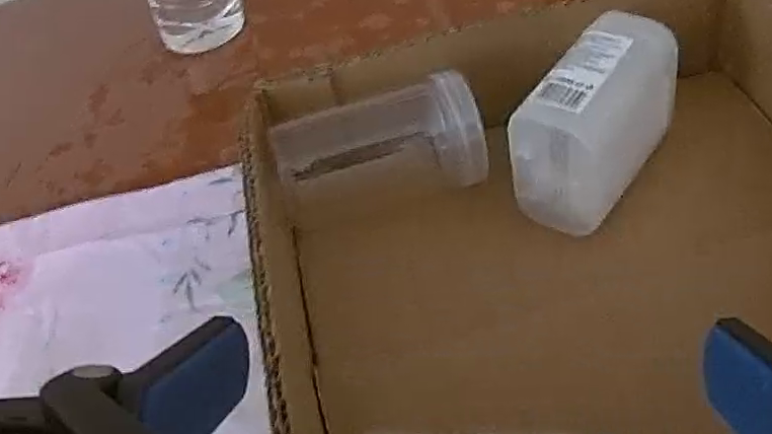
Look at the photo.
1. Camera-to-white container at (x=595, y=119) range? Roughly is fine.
~11 in
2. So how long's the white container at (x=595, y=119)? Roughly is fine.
~4 in
